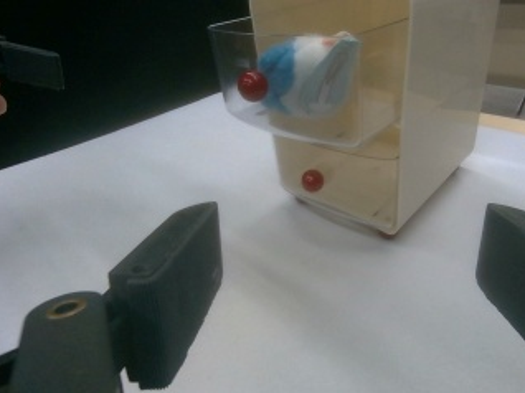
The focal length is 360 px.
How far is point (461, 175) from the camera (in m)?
0.365
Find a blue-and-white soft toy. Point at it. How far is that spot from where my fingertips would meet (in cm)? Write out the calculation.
Where the fingertips would meet: at (344, 218), depth ≈ 11.2 cm
Blue-and-white soft toy: at (306, 65), depth ≈ 18.7 cm
Ahead = object depth − fingertip depth = 18.7 − 11.2 = 7.5 cm
Right of the fingertips ≈ -1.4 cm
Down from the fingertips ≈ -7.6 cm
Total distance = √(ahead² + right² + down²) = √(7.5² + (-1.4)² + (-7.6)²) = 10.8 cm
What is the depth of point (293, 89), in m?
0.198
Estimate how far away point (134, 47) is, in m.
0.833
